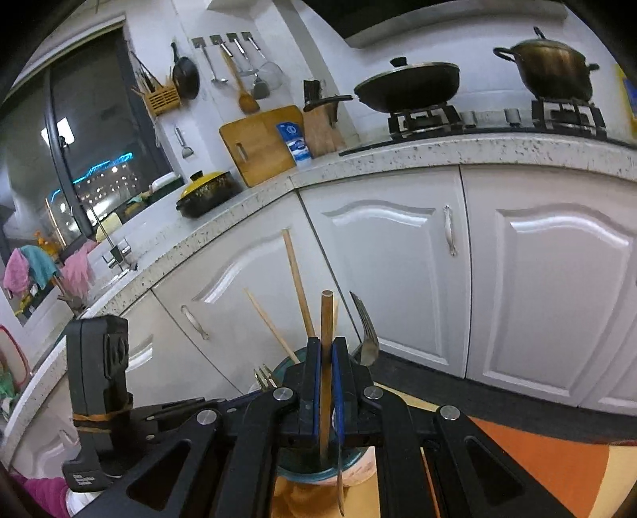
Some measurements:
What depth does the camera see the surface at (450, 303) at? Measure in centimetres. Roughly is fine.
54cm

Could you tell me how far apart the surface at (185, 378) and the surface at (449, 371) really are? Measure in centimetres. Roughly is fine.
80cm

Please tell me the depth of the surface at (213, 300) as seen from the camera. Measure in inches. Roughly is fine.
22in

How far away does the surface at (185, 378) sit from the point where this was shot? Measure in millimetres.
517mm

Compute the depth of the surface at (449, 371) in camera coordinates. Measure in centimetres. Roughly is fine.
71cm

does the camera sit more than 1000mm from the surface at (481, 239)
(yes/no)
no

